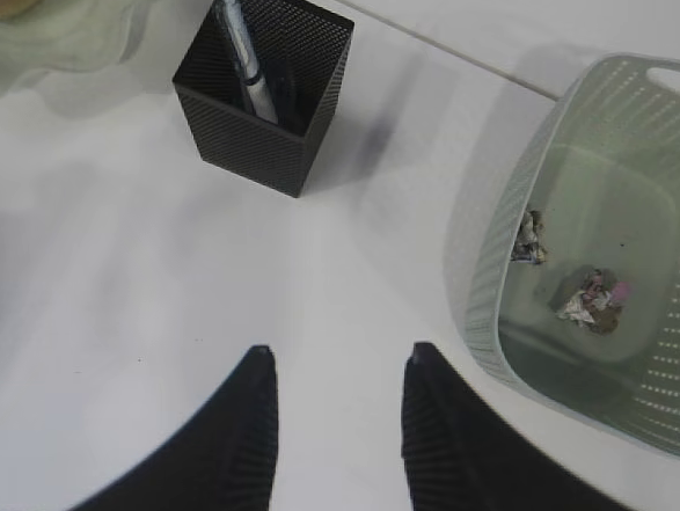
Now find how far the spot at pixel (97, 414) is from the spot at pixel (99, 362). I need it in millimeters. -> About 31 mm.
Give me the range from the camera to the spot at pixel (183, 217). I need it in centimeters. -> It's roughly 37.8 cm from the lens.
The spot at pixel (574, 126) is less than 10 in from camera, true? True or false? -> false
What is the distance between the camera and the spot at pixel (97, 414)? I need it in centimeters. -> It's roughly 35.0 cm from the lens.
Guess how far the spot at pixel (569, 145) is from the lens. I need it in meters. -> I'd estimate 0.408 m.
